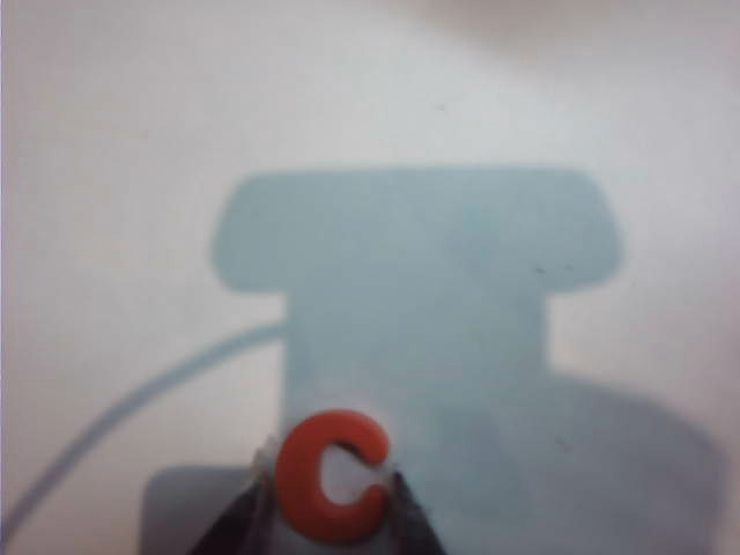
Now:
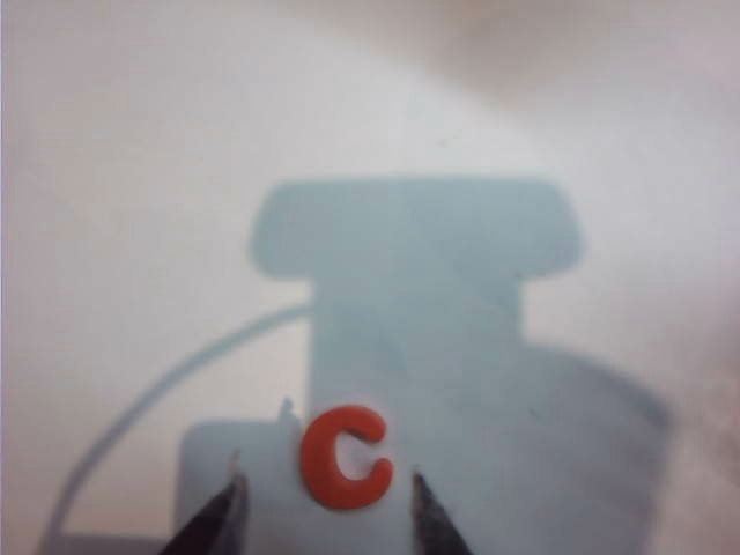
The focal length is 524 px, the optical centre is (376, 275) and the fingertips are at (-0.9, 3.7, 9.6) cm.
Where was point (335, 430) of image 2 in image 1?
[322, 442]
